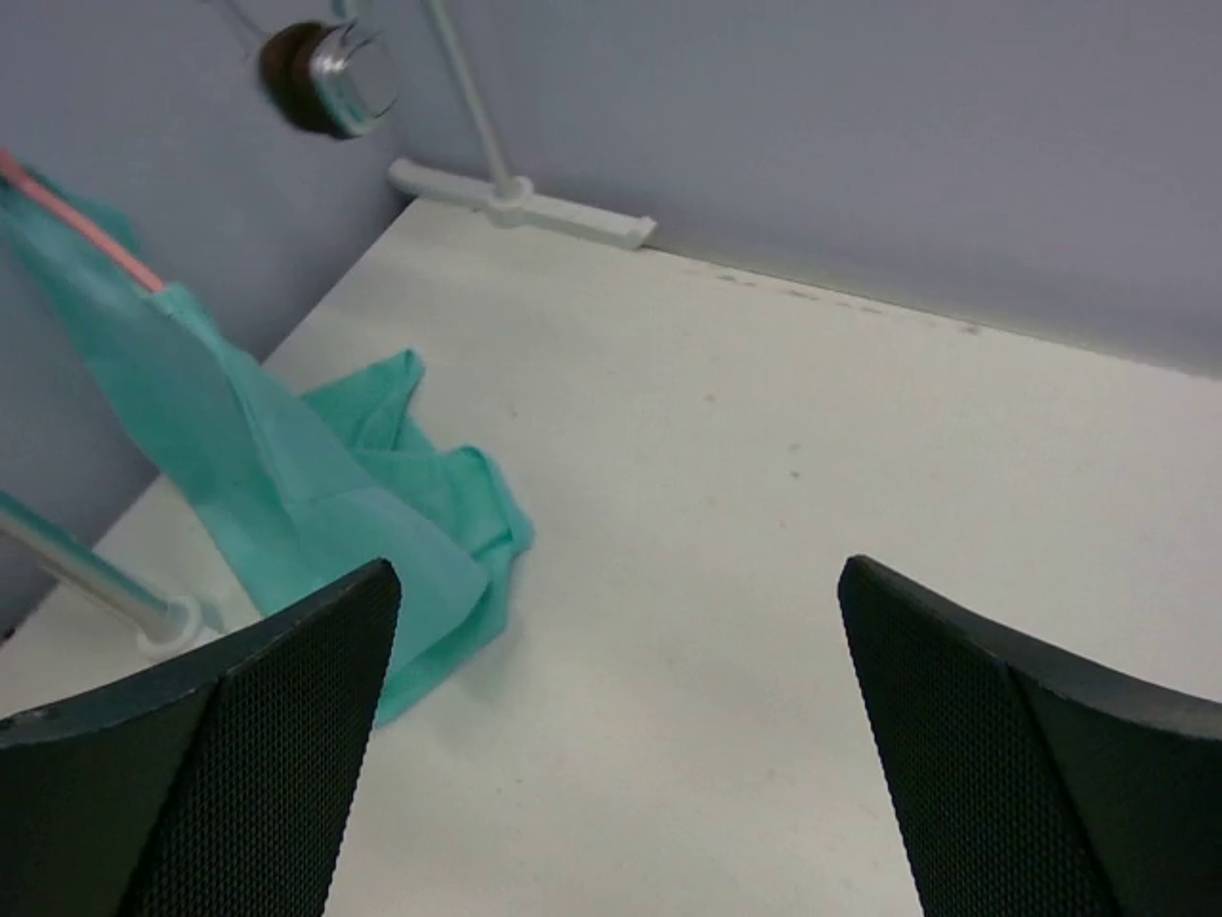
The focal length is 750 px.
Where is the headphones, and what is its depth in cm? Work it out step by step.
Pixel: (329, 75)
Endpoints: (277, 107), (384, 47)
Size in pixels = √((384 - 277)² + (107 - 47)²) = 123 px
Real size ≈ 9.3 cm
Distance from the camera = focal length · real size / size in pixels = 750 · 9.3 / 123 = 56.7 cm
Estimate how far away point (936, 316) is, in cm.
68.3
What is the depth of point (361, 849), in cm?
51.1
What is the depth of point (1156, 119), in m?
0.506
